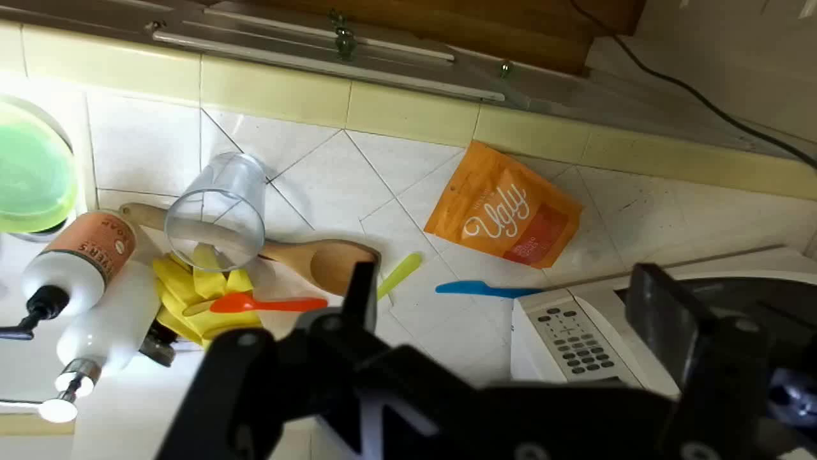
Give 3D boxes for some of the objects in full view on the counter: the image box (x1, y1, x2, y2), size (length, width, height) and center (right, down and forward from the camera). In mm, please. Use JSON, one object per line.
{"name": "clear glass cup", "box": [165, 152, 267, 272], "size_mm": [83, 82, 134], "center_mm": [-188, -29, 487]}
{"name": "orange snack pouch", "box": [424, 142, 582, 268], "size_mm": [166, 130, 44], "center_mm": [127, -20, 605]}

